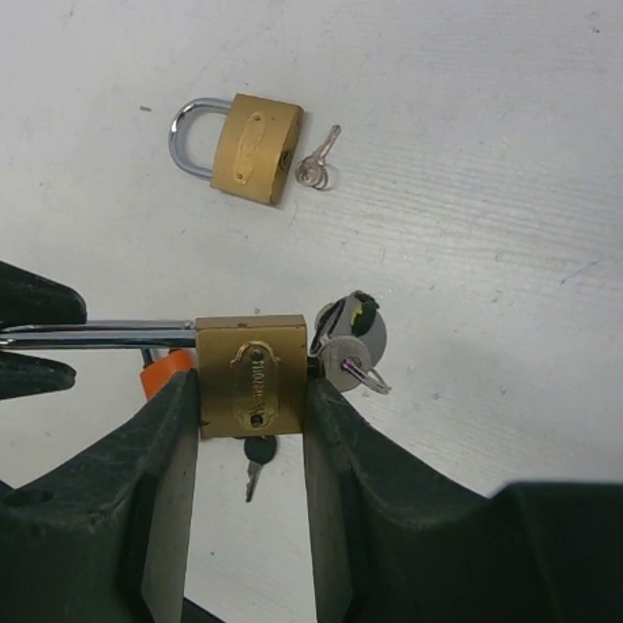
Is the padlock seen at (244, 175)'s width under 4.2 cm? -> no
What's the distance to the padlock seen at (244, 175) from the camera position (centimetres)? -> 39.8 cm
